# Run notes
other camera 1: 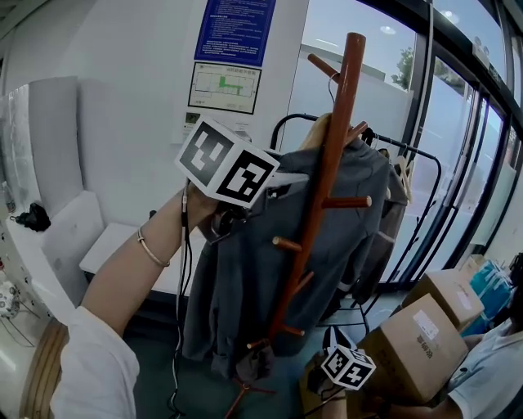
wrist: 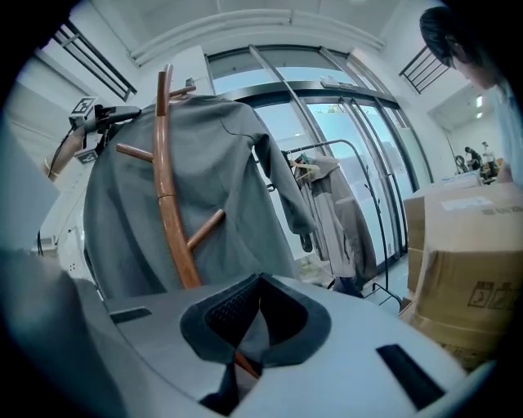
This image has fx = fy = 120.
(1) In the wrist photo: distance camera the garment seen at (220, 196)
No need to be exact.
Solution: approx. 9 in
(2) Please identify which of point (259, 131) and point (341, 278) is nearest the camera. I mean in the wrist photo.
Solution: point (259, 131)
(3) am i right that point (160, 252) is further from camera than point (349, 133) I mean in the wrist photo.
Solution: no
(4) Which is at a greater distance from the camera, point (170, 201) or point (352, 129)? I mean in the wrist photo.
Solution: point (352, 129)
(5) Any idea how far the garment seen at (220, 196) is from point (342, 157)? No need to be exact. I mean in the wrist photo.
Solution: approx. 59 in
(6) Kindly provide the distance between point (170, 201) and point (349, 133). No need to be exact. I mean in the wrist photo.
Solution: approx. 76 in
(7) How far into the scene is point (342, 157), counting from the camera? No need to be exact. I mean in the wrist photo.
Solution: approx. 47 in
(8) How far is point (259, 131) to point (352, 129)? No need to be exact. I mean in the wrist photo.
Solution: approx. 70 in
